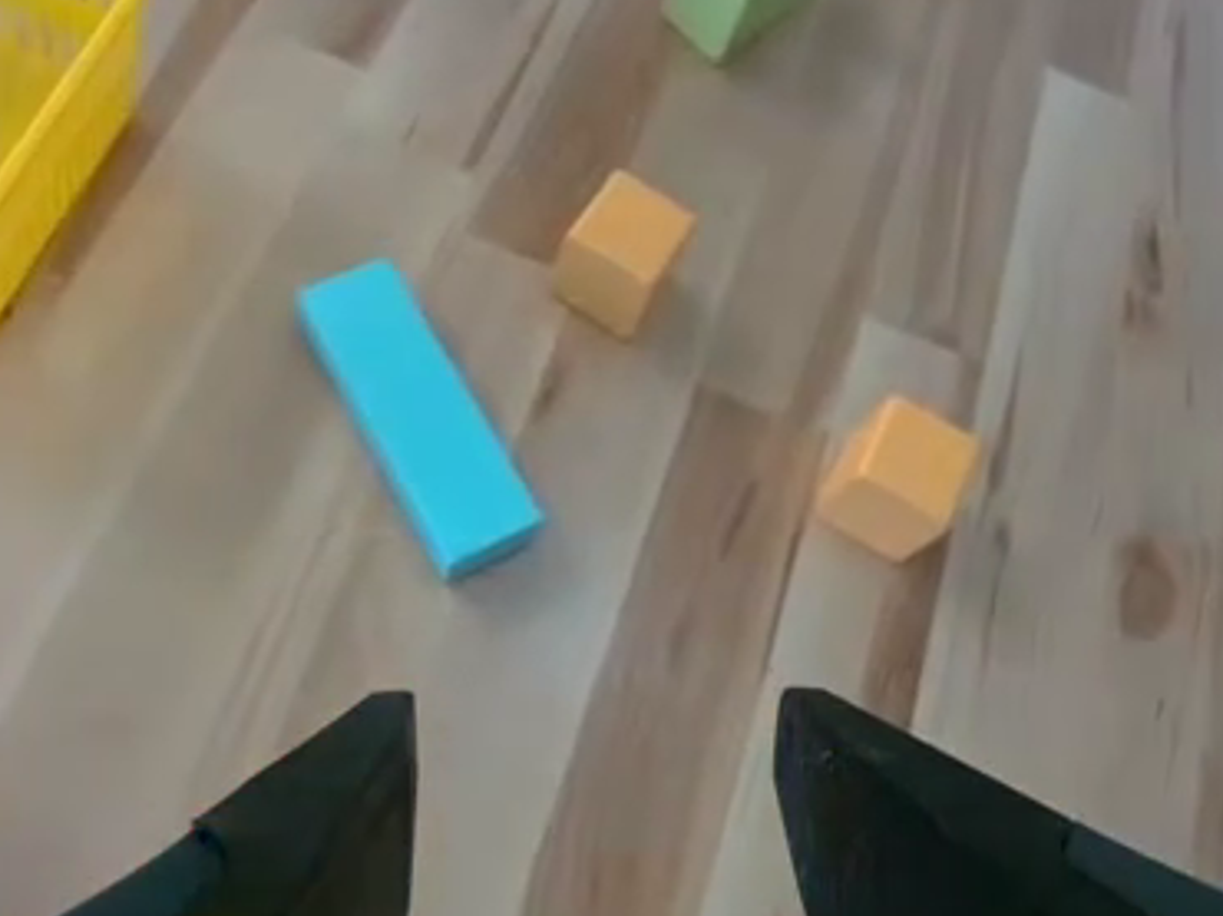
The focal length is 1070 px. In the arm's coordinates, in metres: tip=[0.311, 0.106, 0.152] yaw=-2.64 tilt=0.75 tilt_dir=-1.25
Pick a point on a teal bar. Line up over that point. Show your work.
Teal bar: pixel (418, 415)
Where the gripper would land: (446, 894)
Error right in the picture: about -0.011 m
Error up in the picture: about 0.123 m
Picture right, in the arm's axes = (cos(yaw), sin(yaw)) = (cos(-2.64), sin(-2.64)) = (-0.877, -0.481)
Picture up, in the arm's axes = (-sin(yaw), cos(yaw)) = (0.481, -0.877)
Move = error right * picture right + error up * picture up = -0.011 * (-0.877, -0.481) + 0.123 * (0.481, -0.877) = (0.069, -0.103) m
Target = tip + move = (0.311, 0.106) + (0.069, -0.103) = (0.380, 0.003) m
Distance to move = sqrt(0.069^2 + (-0.103)^2) = 0.124 m
Lined up before moving (within 0.02 m)? 0.124 >= 0.02, so no
